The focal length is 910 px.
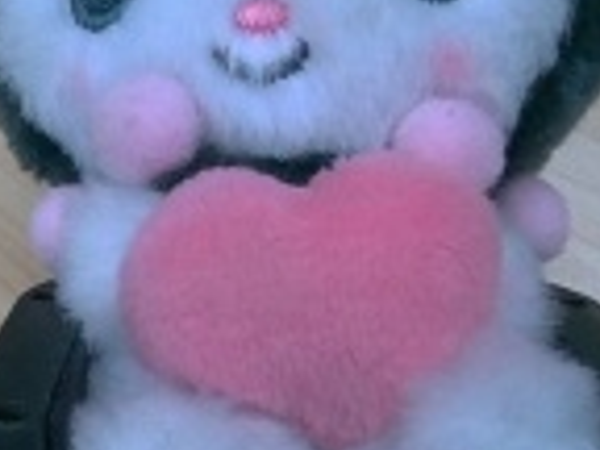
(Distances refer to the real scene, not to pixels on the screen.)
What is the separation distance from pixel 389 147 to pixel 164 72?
0.02 metres

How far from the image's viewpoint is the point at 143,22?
8.8 centimetres

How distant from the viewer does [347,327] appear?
0.08 m

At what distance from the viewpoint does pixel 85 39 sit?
0.292 feet

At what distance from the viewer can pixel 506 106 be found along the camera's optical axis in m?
0.09

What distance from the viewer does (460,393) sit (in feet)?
0.26

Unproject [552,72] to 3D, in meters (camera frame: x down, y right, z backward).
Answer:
(-0.015, 0.026, -0.098)

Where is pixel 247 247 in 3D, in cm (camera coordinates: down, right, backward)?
(0.2, -0.5, -7.9)

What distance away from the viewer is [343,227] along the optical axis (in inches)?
3.12

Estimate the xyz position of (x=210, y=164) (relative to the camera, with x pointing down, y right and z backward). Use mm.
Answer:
(-6, -9, -89)

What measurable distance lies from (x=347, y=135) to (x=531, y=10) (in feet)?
0.07

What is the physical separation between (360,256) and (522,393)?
1.8 centimetres

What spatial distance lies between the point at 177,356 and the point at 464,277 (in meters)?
0.03

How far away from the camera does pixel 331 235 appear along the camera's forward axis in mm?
79

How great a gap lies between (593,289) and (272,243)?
0.427ft

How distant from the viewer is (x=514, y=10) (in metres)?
0.09

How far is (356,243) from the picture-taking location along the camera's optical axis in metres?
0.08
